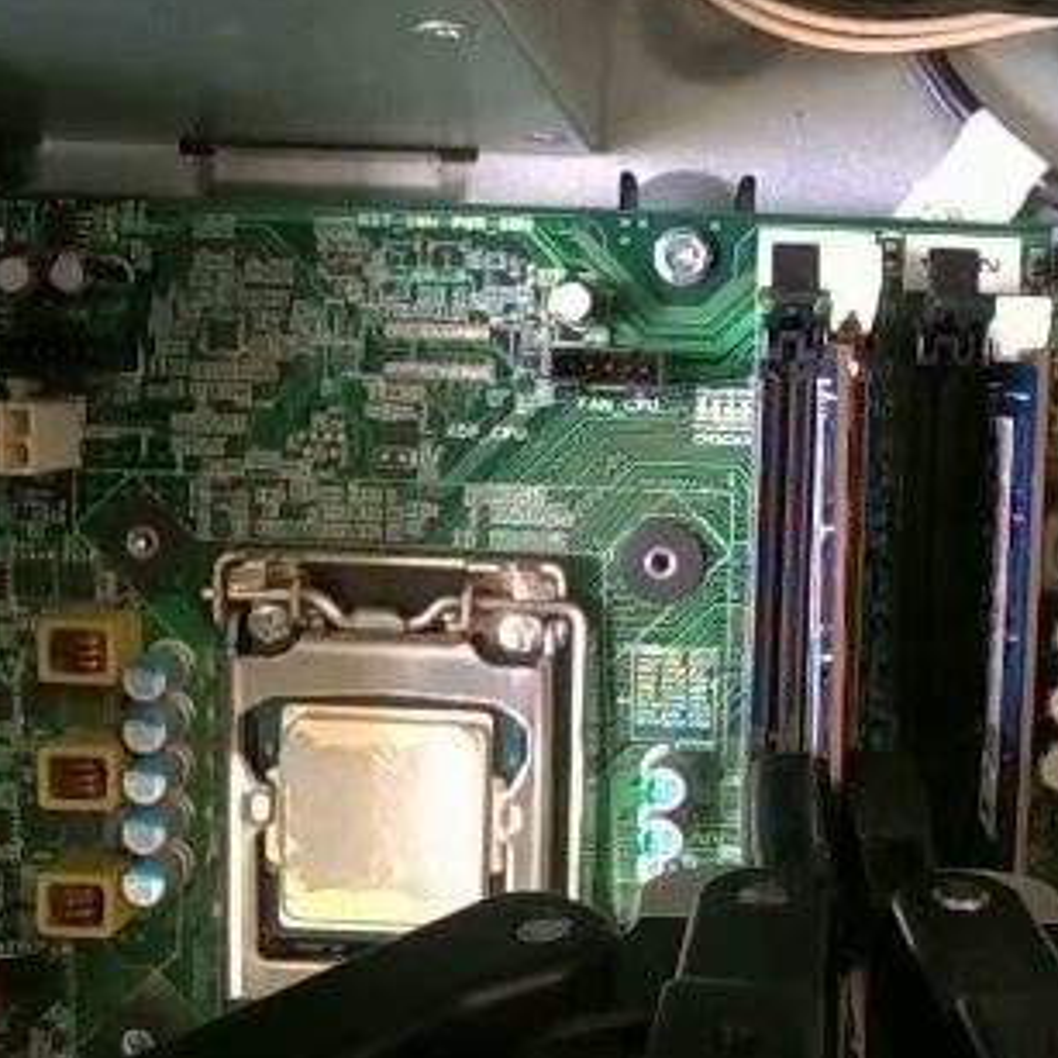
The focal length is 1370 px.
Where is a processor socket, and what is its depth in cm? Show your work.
Location: (408, 694)
Edges: (228, 776), (579, 762)
Span in the image = √((579 - 228)² + (776 - 762)²) = 351 px
Physical span ≈ 5.0 cm
Depth = focal length · physical span / span in the image = 1370 · 5.0 / 351 = 19.5 cm
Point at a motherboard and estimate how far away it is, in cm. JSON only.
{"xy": [156, 601], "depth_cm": 19.6}
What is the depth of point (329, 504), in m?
0.20
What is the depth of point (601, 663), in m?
0.20
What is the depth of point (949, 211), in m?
0.20
